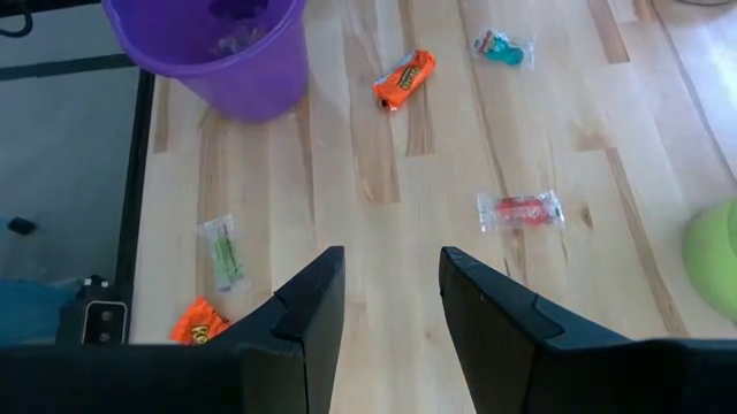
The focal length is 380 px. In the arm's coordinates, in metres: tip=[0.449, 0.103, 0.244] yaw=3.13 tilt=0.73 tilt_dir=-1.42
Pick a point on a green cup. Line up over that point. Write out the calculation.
Green cup: pixel (709, 239)
Going straight down, the gripper lands at: (419, 323)
Error right in the picture ~ 0.233 m
Error up in the picture ~ 0.058 m
Picture right, in the arm's axes = (cos(yaw), sin(yaw)) = (cos(3.13), sin(3.13)) = (-1.000, 0.012)
Picture up, in the arm's axes = (-sin(yaw), cos(yaw)) = (-0.012, -1.000)
Move = error right * picture right + error up * picture up = 0.233 * (-1.000, 0.012) + 0.058 * (-0.012, -1.000) = (-0.234, -0.055) m
New position = tip + move = (0.449, 0.103) + (-0.234, -0.055) = (0.215, 0.048) m
Length of the move = sqrt((-0.234)**2 + (-0.055)**2) = 0.240 m
Lined up before the move (within 0.02 m)? 0.240 >= 0.02, so no
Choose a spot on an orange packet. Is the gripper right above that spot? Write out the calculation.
Orange packet: pixel (397, 84)
Going straight down, the gripper lands at: (419, 323)
Error right in the picture ~ -0.011 m
Error up in the picture ~ 0.241 m
Picture right, in the arm's axes = (cos(yaw), sin(yaw)) = (cos(3.13), sin(3.13)) = (-1.000, 0.012)
Picture up, in the arm's axes = (-sin(yaw), cos(yaw)) = (-0.012, -1.000)
Move = error right * picture right + error up * picture up = -0.011 * (-1.000, 0.012) + 0.241 * (-0.012, -1.000) = (0.008, -0.241) m
New position = tip + move = (0.449, 0.103) + (0.008, -0.241) = (0.457, -0.138) m
Length of the move = sqrt(0.008**2 + (-0.241)**2) = 0.241 m
Lined up (within 0.02 m)? 0.241 >= 0.02, so no
